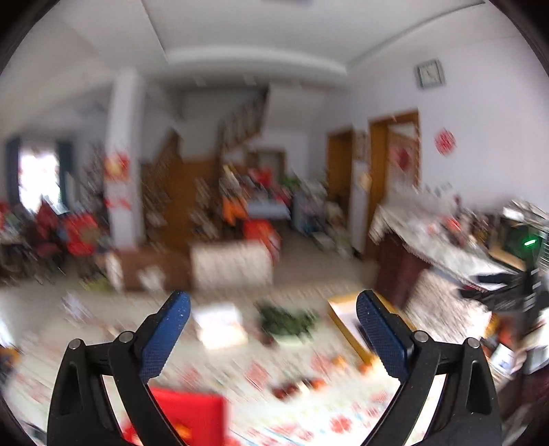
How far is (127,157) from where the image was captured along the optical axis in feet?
6.738

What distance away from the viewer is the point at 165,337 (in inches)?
3.36

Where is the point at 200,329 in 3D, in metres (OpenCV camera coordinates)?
(-0.223, 0.299, 0.569)

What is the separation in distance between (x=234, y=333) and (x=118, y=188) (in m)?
2.547

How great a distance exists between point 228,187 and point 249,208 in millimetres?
449

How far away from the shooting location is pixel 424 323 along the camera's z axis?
70.5cm

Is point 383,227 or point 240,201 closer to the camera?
point 383,227

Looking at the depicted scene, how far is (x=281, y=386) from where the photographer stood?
0.436 meters

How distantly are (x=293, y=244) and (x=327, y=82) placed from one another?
2916 mm

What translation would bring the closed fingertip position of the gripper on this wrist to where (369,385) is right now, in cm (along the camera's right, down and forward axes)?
(25.6, 37.8, 28.1)

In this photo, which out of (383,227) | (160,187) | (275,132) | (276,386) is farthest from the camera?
(275,132)

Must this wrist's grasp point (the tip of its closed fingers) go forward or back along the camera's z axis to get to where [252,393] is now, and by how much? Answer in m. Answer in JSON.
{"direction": "forward", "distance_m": 0.282}

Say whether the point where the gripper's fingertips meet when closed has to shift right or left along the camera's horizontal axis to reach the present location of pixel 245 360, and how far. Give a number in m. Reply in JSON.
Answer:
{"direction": "left", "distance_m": 0.083}

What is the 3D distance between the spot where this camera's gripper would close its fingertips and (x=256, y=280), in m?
1.062

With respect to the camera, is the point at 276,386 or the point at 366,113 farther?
the point at 366,113

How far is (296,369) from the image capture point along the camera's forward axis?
0.496 m

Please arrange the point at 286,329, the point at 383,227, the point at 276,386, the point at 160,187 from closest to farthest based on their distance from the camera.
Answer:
1. the point at 276,386
2. the point at 286,329
3. the point at 383,227
4. the point at 160,187

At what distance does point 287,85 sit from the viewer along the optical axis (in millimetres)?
3405

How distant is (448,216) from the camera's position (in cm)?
140.8

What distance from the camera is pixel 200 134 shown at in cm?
458.4

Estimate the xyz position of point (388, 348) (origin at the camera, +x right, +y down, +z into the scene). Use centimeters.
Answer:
(5.3, 5.5, 7.7)

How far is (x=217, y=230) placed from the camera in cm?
317.4

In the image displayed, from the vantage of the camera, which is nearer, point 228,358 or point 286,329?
point 228,358

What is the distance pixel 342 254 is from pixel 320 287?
8.401 feet

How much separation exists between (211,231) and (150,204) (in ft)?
4.438

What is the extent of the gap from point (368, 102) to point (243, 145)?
120.42 inches

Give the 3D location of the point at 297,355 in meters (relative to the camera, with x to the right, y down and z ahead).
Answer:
(0.071, 0.371, 0.550)
